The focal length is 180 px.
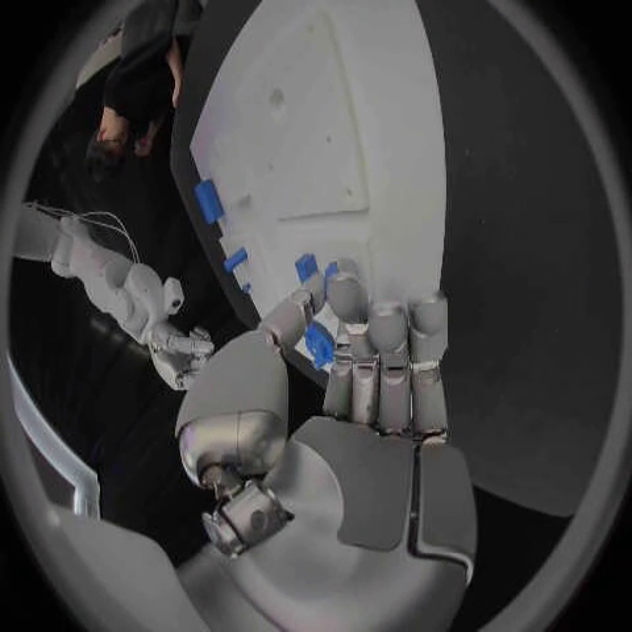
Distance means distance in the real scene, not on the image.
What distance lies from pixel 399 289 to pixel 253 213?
19.4 centimetres

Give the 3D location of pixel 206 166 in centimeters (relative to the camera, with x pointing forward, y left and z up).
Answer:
(22.8, 19.5, 20.7)

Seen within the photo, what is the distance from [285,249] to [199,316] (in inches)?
41.21

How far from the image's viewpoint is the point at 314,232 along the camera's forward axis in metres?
0.157

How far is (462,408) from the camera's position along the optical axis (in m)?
0.157

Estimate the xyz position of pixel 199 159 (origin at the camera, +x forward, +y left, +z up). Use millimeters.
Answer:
(231, 217, 227)

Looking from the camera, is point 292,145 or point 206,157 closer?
point 292,145

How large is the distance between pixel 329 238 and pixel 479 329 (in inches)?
5.45

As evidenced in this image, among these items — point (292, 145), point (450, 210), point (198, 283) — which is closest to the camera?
point (450, 210)

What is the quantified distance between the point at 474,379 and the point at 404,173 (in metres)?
0.161

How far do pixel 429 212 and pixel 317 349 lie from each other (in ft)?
0.625

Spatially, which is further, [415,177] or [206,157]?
[206,157]

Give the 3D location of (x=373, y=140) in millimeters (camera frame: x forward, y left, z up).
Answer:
(92, -35, 93)

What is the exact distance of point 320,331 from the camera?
0.232 meters

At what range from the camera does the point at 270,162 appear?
0.143 meters

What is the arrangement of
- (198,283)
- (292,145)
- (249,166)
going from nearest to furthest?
1. (292,145)
2. (249,166)
3. (198,283)

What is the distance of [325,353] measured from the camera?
244 millimetres

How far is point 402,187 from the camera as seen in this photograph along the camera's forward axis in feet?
0.322

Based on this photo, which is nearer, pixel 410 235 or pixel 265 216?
pixel 410 235

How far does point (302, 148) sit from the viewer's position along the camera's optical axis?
0.115 m

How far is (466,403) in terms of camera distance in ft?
0.489

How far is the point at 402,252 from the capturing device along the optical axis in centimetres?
12.2

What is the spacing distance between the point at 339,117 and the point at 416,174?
2.26 inches
